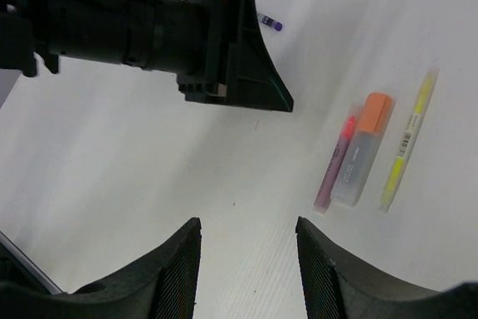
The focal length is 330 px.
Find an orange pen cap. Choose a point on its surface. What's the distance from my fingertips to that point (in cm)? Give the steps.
Where the fingertips would meet: at (248, 226), depth: about 14.9 cm
Orange pen cap: at (378, 105), depth: about 31.7 cm
Ahead = object depth - fingertip depth = 31.7 - 14.9 = 16.8 cm
Right of the fingertips: about 12.6 cm
Down from the fingertips: about -9.5 cm
Distance = sqrt(ahead^2 + right^2 + down^2) = sqrt(16.8^2 + 12.6^2 + (-9.5)^2) = 23.0 cm
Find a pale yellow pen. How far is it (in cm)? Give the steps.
Pixel: (428, 85)
Edge pixels: (383, 210), (433, 70)
Span in pixels = sqrt((433 - 383)^2 + (210 - 70)^2) = 149 px
Physical span: about 15.1 cm
Depth = focal length * physical span / span in pixels = 330 * 15.1 / 149 = 33.4 cm
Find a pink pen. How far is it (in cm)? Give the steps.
Pixel: (323, 200)
Edge pixels: (319, 211), (356, 105)
Span in pixels = sqrt((356 - 319)^2 + (211 - 105)^2) = 112 px
Physical span: about 12.0 cm
Depth = focal length * physical span / span in pixels = 330 * 12.0 / 112 = 35.4 cm
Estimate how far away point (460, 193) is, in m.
0.28
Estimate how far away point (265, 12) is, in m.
0.42
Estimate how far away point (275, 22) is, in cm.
40.5
